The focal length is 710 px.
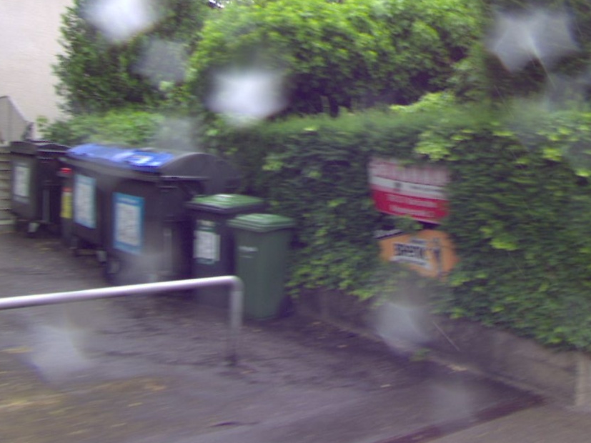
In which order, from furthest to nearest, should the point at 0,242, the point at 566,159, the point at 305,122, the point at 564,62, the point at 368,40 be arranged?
the point at 0,242 → the point at 368,40 → the point at 305,122 → the point at 564,62 → the point at 566,159

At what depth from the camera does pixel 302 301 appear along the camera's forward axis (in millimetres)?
6929

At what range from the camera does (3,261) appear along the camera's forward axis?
335 inches

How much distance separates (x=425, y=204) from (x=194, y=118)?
4058 mm

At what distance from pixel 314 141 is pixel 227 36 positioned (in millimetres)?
2446

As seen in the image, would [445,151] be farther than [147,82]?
No

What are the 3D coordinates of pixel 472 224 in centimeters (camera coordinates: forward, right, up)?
(512, 129, -2)

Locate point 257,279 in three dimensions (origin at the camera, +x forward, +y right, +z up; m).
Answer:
(6.63, -0.34, -0.52)

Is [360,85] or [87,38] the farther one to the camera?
[87,38]

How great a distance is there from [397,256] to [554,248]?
1683 millimetres

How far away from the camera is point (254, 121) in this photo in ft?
24.6

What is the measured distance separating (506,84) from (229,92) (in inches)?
153

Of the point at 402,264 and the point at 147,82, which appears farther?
the point at 147,82

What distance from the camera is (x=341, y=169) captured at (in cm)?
644

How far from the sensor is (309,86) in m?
7.79

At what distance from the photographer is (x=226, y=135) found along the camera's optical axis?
8066 millimetres

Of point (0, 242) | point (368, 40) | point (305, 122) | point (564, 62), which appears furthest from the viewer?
point (0, 242)

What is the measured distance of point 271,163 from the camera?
717 centimetres

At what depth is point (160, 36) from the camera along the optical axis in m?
12.4

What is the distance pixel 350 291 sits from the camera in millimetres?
6338

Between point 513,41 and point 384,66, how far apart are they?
297 centimetres

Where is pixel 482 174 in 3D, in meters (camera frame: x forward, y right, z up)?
(5.02, 1.34, 0.32)

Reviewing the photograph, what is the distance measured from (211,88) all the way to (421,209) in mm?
3952
